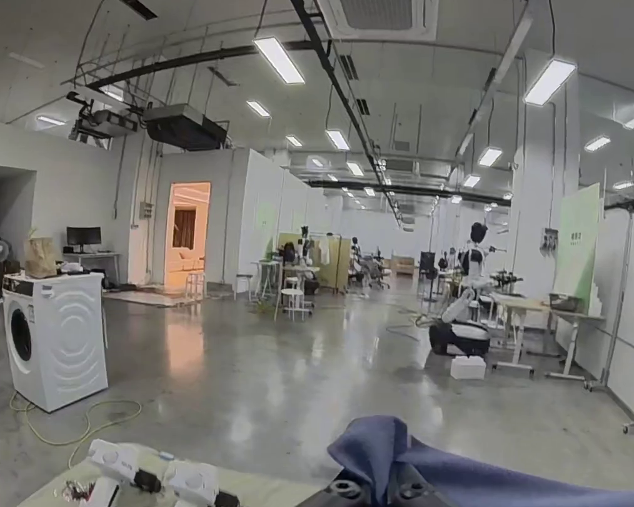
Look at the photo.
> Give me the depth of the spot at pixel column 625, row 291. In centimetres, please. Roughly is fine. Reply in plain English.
Seen from the camera, the spot at pixel column 625, row 291 lies at a depth of 240 centimetres.
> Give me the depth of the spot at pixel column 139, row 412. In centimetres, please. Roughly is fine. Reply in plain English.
Seen from the camera, the spot at pixel column 139, row 412 lies at a depth of 200 centimetres.
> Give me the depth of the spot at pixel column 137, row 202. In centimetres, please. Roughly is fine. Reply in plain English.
Seen from the camera, the spot at pixel column 137, row 202 lies at a depth of 684 centimetres.
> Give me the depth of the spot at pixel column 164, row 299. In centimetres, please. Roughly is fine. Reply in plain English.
Seen from the camera, the spot at pixel column 164, row 299 lies at a depth of 602 centimetres.
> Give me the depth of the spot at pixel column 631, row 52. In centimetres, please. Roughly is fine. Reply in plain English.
Seen from the camera, the spot at pixel column 631, row 52 lies at a depth of 355 centimetres.
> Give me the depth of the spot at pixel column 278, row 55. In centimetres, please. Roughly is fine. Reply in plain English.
Seen from the camera, the spot at pixel column 278, row 55 lies at a depth of 396 centimetres.
